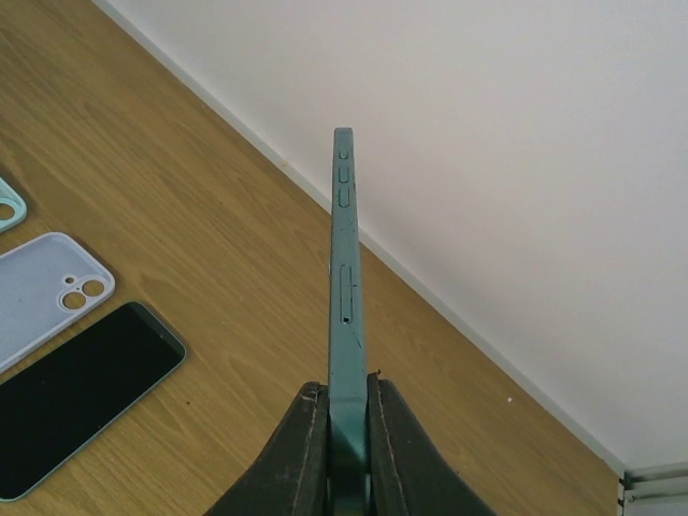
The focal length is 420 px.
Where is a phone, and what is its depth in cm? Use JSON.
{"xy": [62, 400], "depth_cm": 29.8}
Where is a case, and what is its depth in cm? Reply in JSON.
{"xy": [51, 268], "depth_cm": 34.5}
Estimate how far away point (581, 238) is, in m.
0.42
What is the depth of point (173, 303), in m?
0.38
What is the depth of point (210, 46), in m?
0.52
